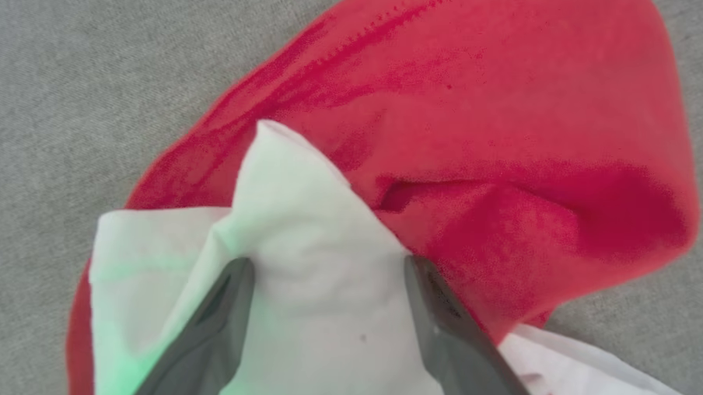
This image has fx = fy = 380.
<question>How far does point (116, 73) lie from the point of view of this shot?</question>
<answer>about 14.5cm</answer>
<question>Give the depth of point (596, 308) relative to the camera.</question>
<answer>about 13.1cm</answer>
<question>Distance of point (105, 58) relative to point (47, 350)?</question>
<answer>about 11.8cm</answer>
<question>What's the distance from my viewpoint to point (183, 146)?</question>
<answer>about 13.4cm</answer>
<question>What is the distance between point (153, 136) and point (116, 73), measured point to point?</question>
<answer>about 3.0cm</answer>
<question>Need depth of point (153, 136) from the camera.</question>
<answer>about 14.2cm</answer>
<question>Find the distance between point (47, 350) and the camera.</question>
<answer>about 14.1cm</answer>
